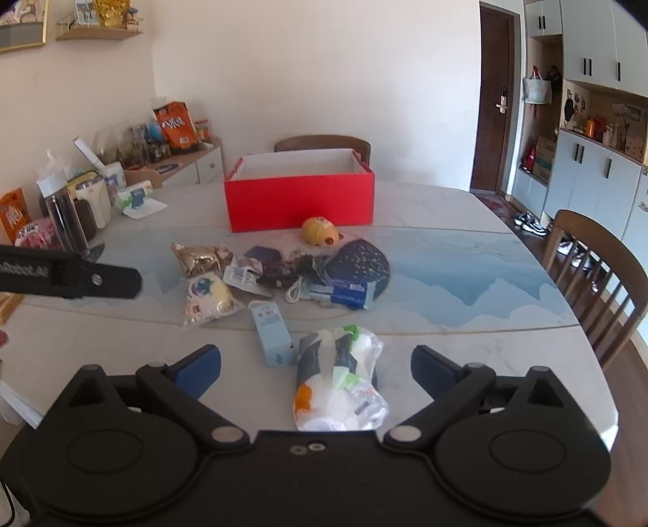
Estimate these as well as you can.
Would a robot be mistaken if it reported that the gold packet near (199, 256) appears left of the yellow toy in the camera image?
no
Which side of the image centre has room free of the kettle, left or right?
right
A person stands opposite the camera, facing it. Is 'reach right from the yellow toy' the right advice for getting the gold packet near (199, 256)?
yes
Suppose a robot drags the kettle a little to the right. Relative to the image, is that toward the centre or away from the centre?
toward the centre
